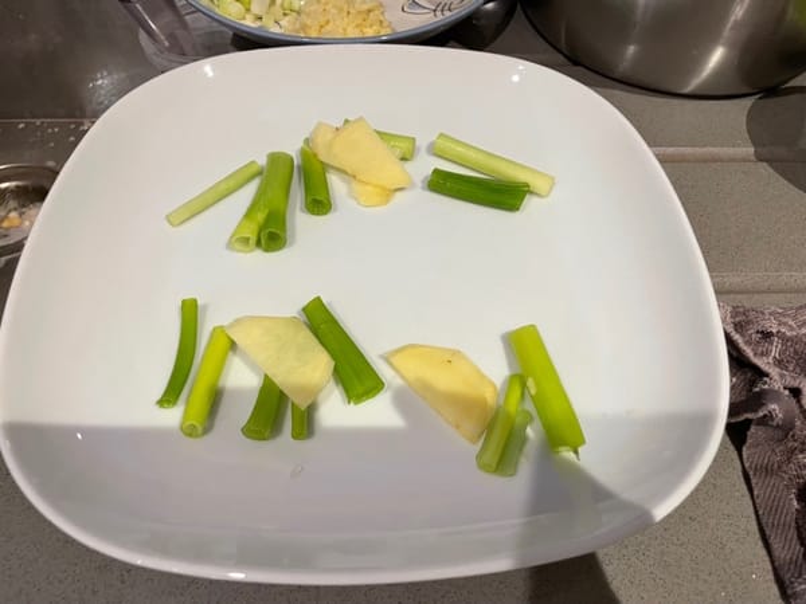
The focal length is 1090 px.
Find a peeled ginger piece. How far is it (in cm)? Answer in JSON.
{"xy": [448, 385], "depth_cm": 37.9}
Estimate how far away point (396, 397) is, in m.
0.388
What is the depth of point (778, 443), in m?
0.399
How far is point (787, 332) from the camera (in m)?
0.417
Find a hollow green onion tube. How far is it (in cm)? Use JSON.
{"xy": [547, 391], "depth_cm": 37.9}
